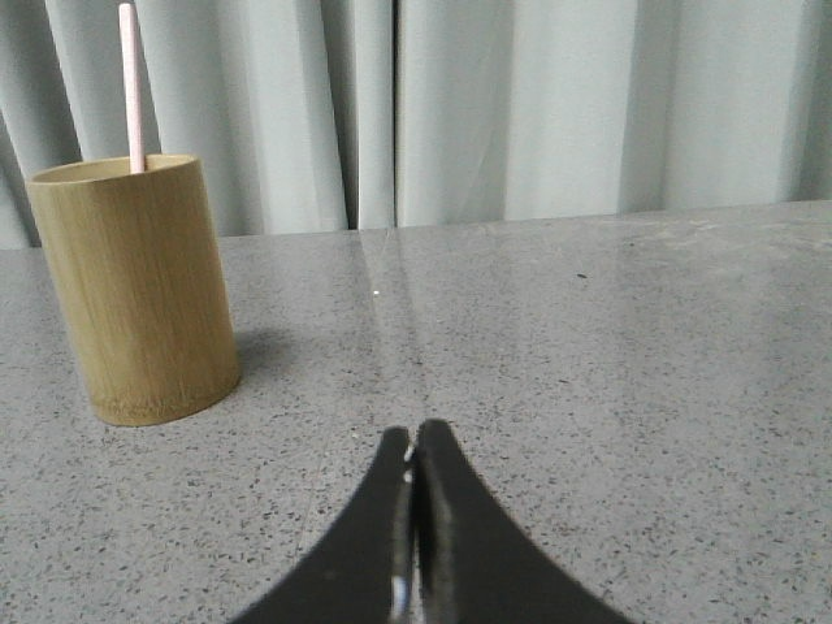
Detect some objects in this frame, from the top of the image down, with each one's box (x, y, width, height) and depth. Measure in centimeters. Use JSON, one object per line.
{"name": "white curtain", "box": [0, 0, 832, 247], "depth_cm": 64.9}
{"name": "pink straw", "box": [118, 3, 26, 170], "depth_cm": 32.8}
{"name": "bamboo cup", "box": [27, 155, 212, 270], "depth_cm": 30.4}

